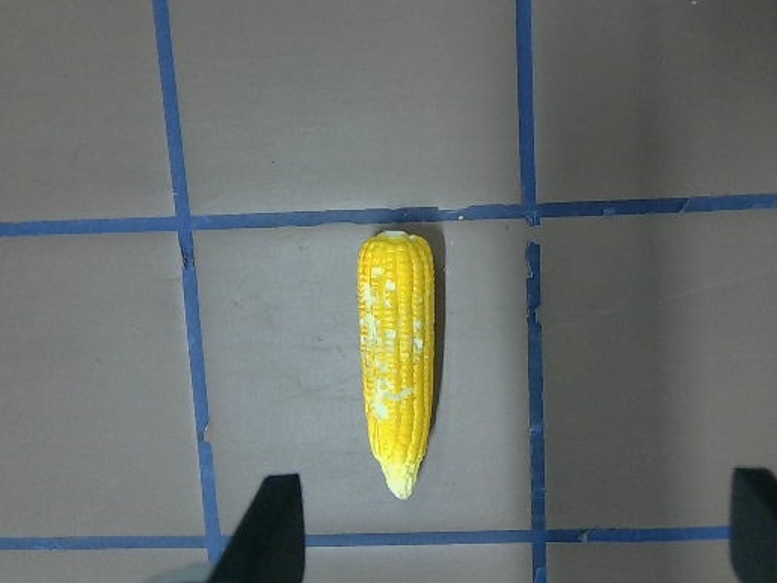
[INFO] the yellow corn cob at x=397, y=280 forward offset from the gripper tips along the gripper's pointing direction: 27.5 cm
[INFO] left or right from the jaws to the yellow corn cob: left
